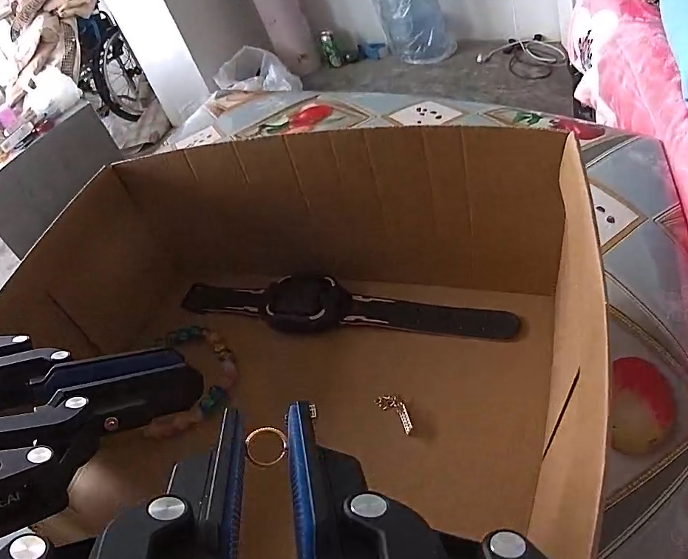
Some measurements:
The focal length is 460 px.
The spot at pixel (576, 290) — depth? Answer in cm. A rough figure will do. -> 17
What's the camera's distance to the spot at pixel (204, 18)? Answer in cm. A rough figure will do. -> 164
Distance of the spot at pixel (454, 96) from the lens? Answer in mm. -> 1497
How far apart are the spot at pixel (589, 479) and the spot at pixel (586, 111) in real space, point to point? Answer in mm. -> 860
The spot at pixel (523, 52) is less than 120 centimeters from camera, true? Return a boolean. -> False
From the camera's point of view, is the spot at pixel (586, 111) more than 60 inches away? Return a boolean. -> False
